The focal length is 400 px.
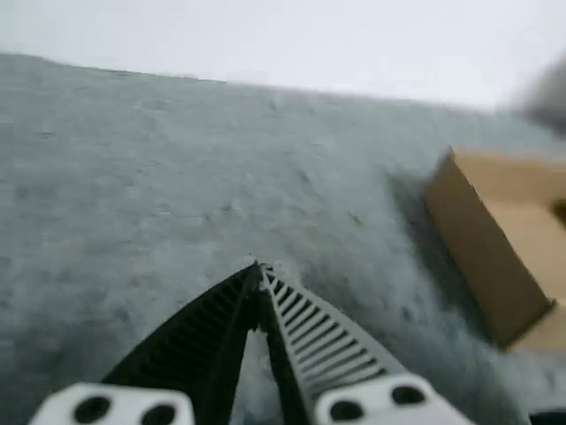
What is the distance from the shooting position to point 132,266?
0.23 metres

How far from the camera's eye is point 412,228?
30.1 cm

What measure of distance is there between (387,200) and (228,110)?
17.1 centimetres

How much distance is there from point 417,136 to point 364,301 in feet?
0.76

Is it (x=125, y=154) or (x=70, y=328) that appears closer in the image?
(x=70, y=328)

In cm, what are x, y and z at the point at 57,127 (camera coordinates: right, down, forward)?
(-17.5, -6.6, 31.0)

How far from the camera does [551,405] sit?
21.3 cm

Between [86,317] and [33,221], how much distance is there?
79 millimetres

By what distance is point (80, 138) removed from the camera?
30.6cm

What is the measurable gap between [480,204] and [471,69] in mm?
279

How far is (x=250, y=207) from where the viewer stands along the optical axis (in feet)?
0.94

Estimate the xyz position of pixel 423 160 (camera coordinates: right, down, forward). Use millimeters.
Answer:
(132, -49, 377)

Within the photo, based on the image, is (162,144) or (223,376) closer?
(223,376)

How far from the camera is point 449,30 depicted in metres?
0.43

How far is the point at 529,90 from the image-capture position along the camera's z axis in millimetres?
509

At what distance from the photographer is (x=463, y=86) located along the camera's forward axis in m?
0.49
